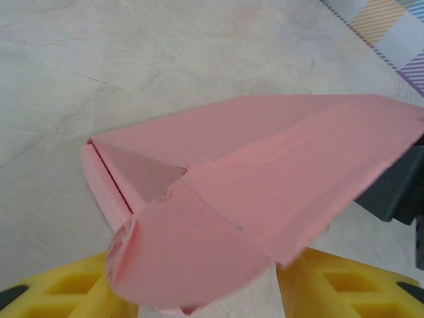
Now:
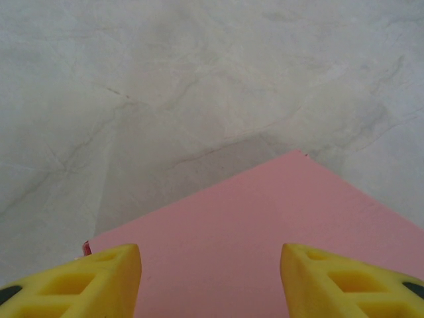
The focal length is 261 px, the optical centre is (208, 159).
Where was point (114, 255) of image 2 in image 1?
on the gripper
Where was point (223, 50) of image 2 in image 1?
[178, 54]
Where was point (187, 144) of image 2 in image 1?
[160, 114]
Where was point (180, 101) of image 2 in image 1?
[149, 85]
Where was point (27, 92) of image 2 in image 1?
[18, 79]
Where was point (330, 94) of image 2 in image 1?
[267, 82]
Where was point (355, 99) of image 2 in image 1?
[286, 85]
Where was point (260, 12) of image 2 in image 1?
[201, 31]
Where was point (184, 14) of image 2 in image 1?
[143, 32]
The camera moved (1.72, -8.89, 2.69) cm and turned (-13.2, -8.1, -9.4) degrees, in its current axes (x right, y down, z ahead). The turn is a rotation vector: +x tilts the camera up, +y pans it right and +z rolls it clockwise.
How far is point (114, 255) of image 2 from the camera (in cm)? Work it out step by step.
Same point in image 1: it moves with the camera, so can't triangulate
Depth ≈ 8.0 cm
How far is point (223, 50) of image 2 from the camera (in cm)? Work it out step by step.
Same point in image 1: (178, 54)
Lens distortion: small
With the camera's turn undone = (178, 54) rotated by (13.2, 8.1, 9.4) degrees = (239, -25)
Disparity in y = -25 - 50 = -75 px
Pixels from centre = -25 - 159 = -184 px
Depth = (focal length × move down - pixels from centre × move ahead) / disparity = (261 × (-8.89) - (-184) × 2.69) / (-75) = (-2320.29 - (-494.96)) / (-75) = -1825.33 / (-75) = 24.3 cm
